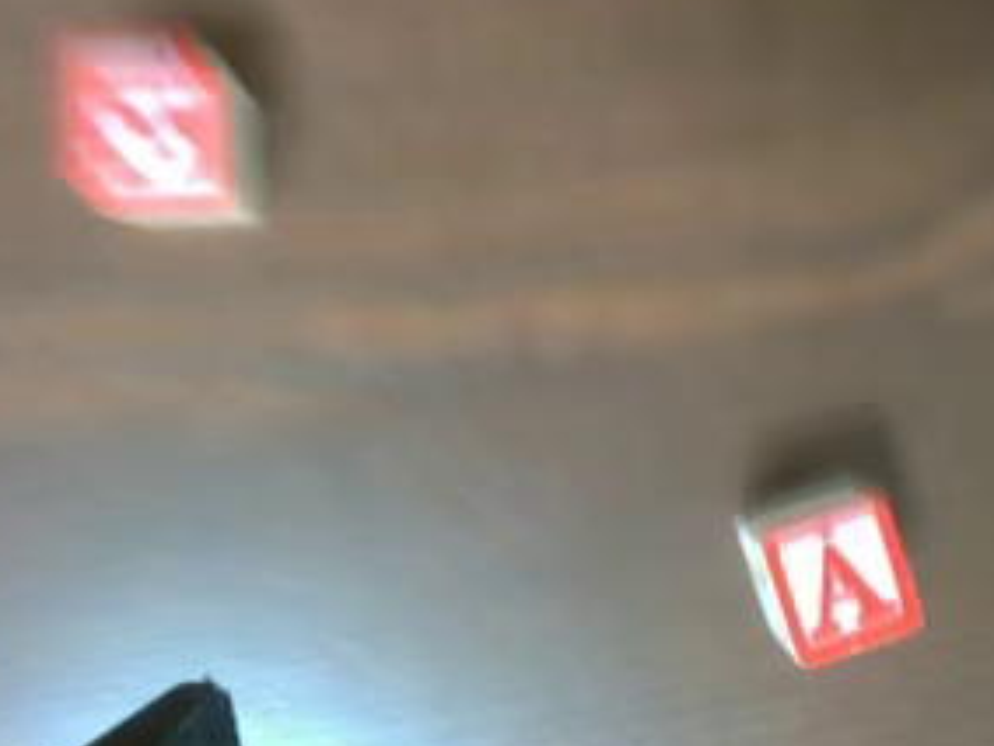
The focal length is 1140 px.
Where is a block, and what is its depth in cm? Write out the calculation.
Position in the image: (831, 572)
Opposite edges: (762, 596), (901, 549)
Span in the image = sqrt((901 - 762)**2 + (596 - 549)**2) = 147 px
True span ~ 3.2 cm
Depth = focal length * true span / span in the image = 1140 * 3.2 / 147 = 24.8 cm
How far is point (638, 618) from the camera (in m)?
0.275
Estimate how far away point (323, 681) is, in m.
0.269
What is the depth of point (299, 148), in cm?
26.7
